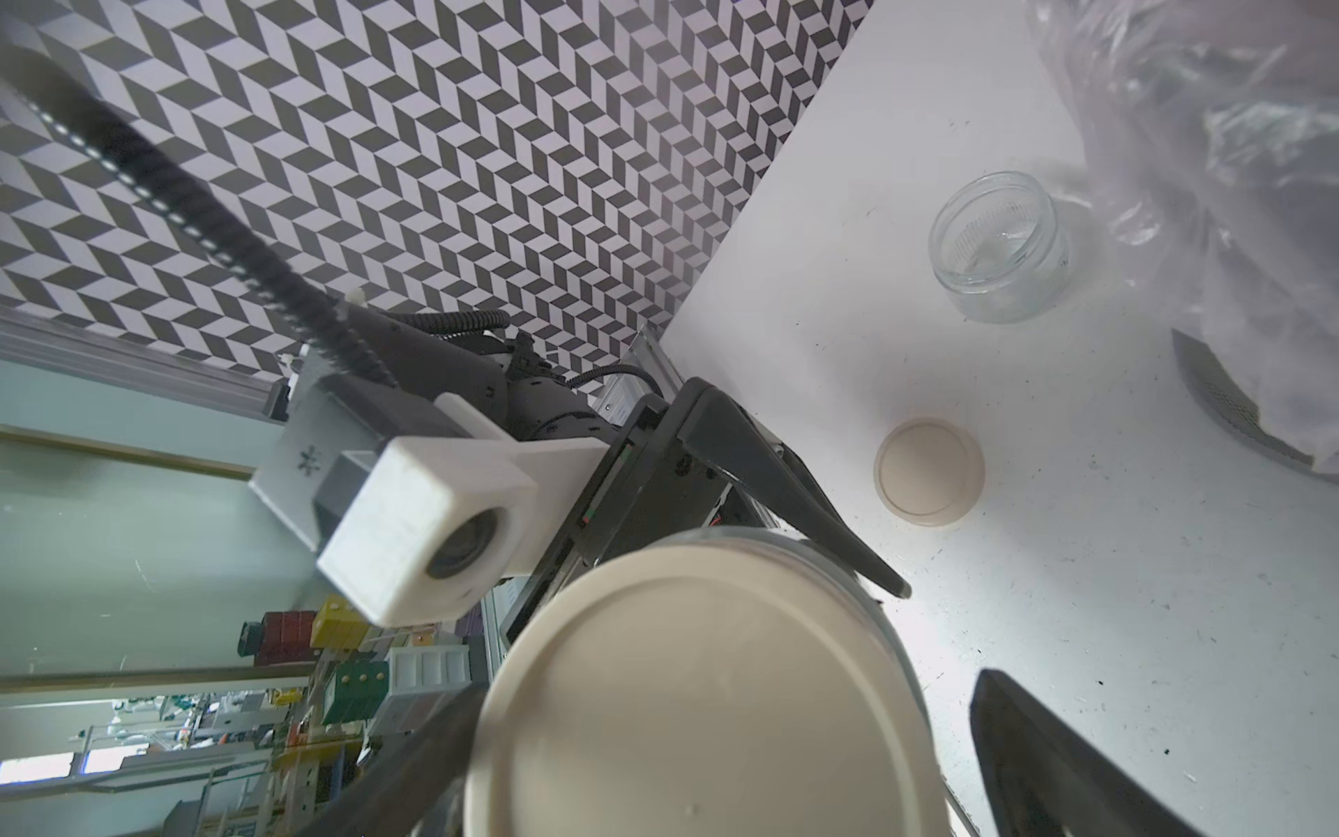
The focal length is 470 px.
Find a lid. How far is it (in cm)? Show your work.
Pixel: (927, 463)
Opposite edges: (929, 418), (929, 525)
Span in the image = 525 - 418 = 107 px
Physical span ≈ 8.0 cm
Depth = focal length · physical span / span in the image = 470 · 8.0 / 107 = 35.1 cm
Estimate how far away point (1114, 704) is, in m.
0.27
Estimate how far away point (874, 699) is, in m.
0.07
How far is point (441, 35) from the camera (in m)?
0.44
